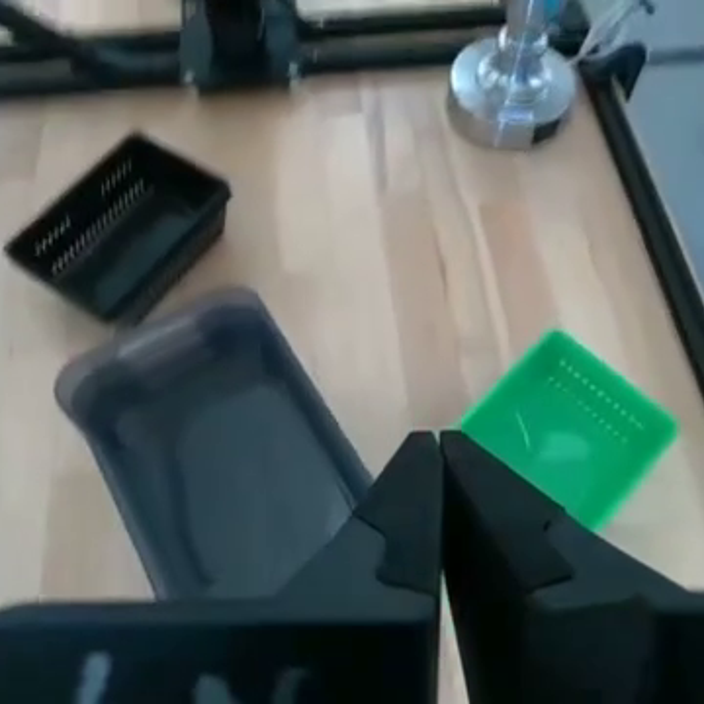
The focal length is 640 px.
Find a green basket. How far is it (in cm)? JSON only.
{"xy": [570, 425], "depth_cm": 49.8}
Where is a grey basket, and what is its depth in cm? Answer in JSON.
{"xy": [218, 450], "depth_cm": 48.6}
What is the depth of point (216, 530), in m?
0.460
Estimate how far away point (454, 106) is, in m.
0.647
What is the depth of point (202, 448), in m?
0.480
